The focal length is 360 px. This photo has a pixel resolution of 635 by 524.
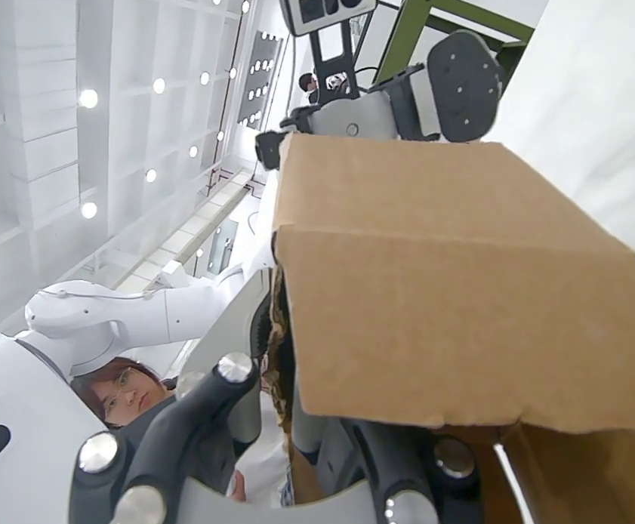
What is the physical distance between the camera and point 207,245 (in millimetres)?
6443

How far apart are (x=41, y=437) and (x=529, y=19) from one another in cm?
235.7

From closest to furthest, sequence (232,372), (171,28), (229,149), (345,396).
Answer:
(345,396)
(232,372)
(171,28)
(229,149)

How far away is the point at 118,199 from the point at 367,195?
5555mm

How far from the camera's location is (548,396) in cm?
6.0

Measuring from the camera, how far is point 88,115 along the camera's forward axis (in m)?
4.059

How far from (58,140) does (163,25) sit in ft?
6.866

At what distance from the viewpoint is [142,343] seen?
543 millimetres

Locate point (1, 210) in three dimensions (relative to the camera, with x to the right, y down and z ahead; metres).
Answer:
(-3.339, -0.553, 3.469)

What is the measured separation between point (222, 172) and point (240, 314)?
7.303m

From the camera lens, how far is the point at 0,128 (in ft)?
10.577

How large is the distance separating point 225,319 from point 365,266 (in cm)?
5.0

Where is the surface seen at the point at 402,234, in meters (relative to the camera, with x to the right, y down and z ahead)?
(0.017, -0.006, 0.075)

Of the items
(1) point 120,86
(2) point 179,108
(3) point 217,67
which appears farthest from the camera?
(3) point 217,67

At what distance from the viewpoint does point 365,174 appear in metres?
0.100

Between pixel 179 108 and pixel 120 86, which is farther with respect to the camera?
pixel 179 108

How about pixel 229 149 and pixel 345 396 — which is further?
pixel 229 149

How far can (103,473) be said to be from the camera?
6.5 centimetres

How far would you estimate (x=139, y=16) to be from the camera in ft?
13.313

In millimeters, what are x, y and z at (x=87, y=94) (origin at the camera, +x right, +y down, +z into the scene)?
(-2696, -1974, 3965)

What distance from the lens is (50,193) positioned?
149.99 inches

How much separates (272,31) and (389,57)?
6.683 meters

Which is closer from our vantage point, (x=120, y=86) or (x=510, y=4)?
(x=510, y=4)
